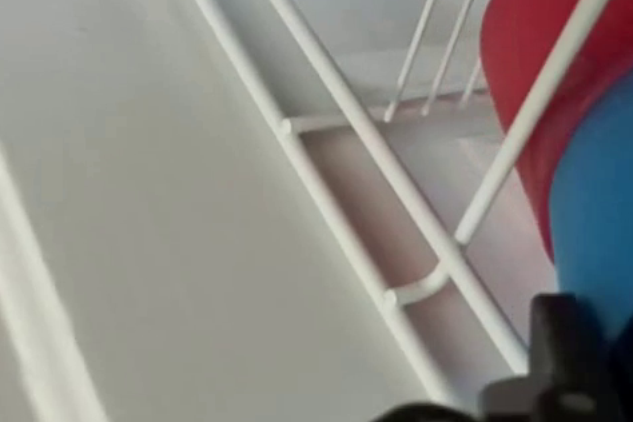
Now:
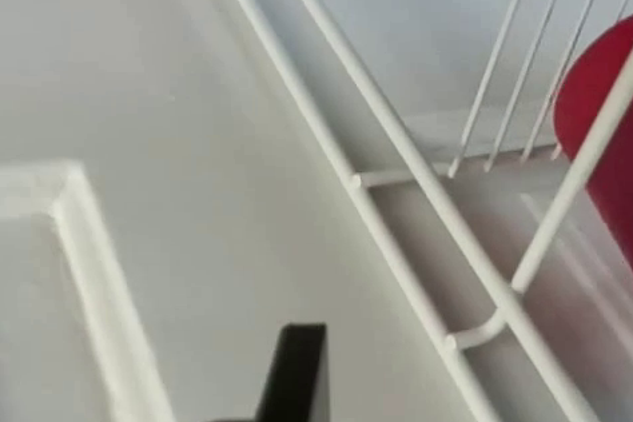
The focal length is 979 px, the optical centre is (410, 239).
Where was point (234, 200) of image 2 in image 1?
[154, 148]
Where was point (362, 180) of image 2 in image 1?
[293, 126]
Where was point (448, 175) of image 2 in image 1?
[384, 119]
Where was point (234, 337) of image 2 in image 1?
[157, 296]
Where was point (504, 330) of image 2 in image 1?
[446, 284]
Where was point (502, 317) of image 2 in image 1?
[445, 270]
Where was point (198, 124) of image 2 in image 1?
[112, 65]
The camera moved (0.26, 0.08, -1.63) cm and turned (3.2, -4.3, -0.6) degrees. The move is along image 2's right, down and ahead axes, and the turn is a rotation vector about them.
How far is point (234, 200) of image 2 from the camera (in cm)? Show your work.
Match in image 1: (154, 148)
Lens distortion: small
With the camera's turn undone = (154, 148) rotated by (-3.2, 4.3, 0.6) degrees = (233, 202)
Parallax in y = 202 - 200 = 2 px, too small to triangulate
Depth by eye: about 28.8 cm
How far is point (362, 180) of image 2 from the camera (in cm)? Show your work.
Match in image 1: (293, 126)
Lens distortion: small
With the camera's turn undone = (293, 126) rotated by (-3.2, 4.3, 0.6) degrees = (368, 181)
Parallax in x = 368 - 362 = 6 px, too small to triangulate
Depth by eye: about 29.5 cm
